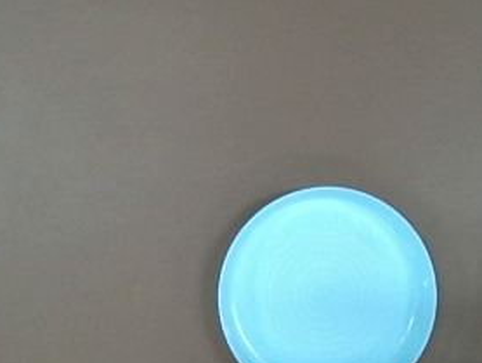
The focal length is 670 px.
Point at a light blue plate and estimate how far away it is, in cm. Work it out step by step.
Location: (328, 277)
Endpoints: (219, 297), (436, 297)
Apparent span = 436 - 219 = 217 px
Actual span ≈ 18.5 cm
Distance from the camera = focal length × actual span / apparent span = 670 × 18.5 / 217 = 57.1 cm
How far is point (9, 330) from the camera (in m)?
0.572
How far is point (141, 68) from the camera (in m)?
0.588
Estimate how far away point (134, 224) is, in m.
0.581
